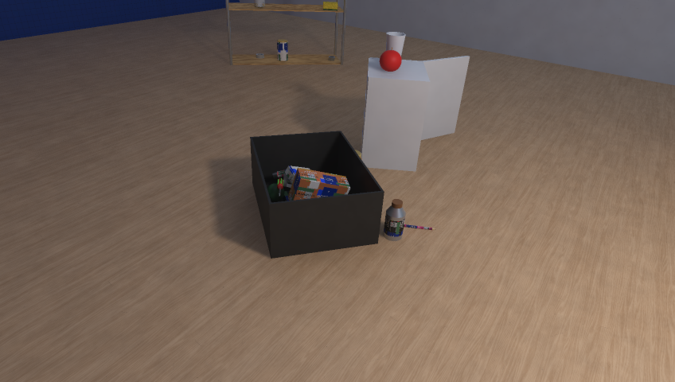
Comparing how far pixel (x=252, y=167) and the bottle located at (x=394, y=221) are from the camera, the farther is pixel (x=252, y=167).
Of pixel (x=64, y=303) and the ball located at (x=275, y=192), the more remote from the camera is the ball located at (x=275, y=192).
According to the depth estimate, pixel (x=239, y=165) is 5.3 feet from the camera.
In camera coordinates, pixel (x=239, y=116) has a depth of 6.5 feet.
